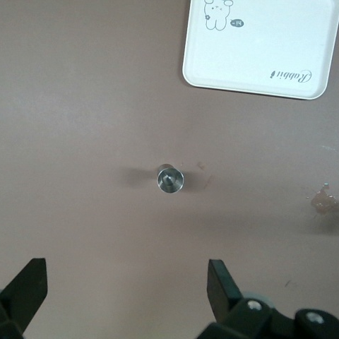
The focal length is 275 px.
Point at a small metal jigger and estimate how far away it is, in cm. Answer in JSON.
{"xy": [170, 179], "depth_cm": 50.4}
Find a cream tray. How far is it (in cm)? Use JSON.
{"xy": [262, 79], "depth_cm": 58.2}
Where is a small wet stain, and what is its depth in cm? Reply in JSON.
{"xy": [323, 202], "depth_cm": 61.3}
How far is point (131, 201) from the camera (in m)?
0.617
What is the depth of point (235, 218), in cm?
61.9
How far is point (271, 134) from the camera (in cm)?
59.7
